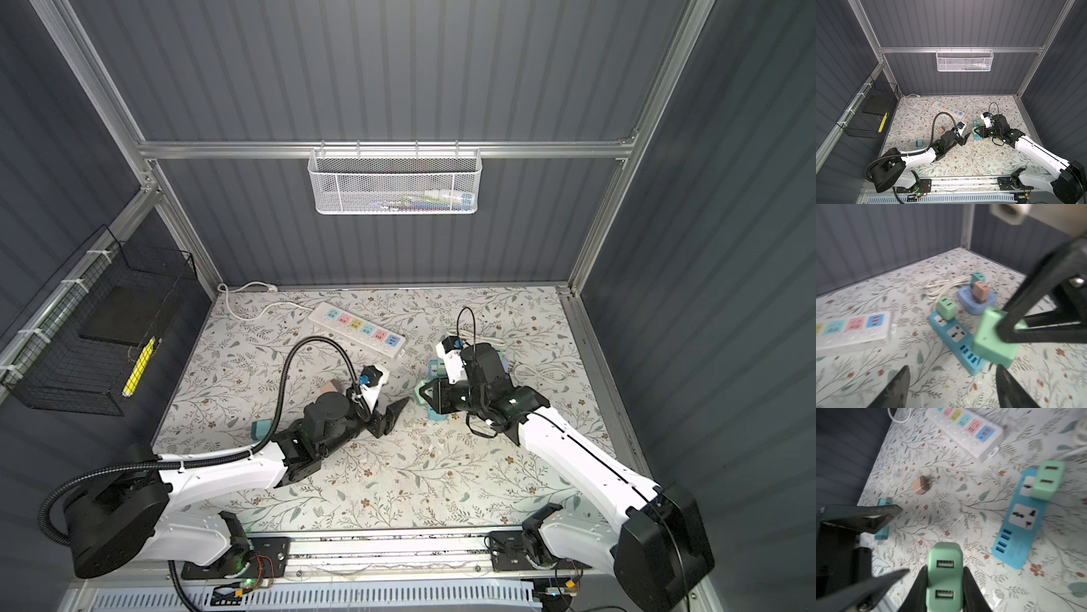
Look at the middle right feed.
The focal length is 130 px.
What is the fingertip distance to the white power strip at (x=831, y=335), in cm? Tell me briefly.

The white power strip at (x=831, y=335) is located 30.8 centimeters from the end effector's fingertips.

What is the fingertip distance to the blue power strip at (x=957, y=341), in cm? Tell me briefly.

The blue power strip at (x=957, y=341) is located 17.6 centimeters from the end effector's fingertips.

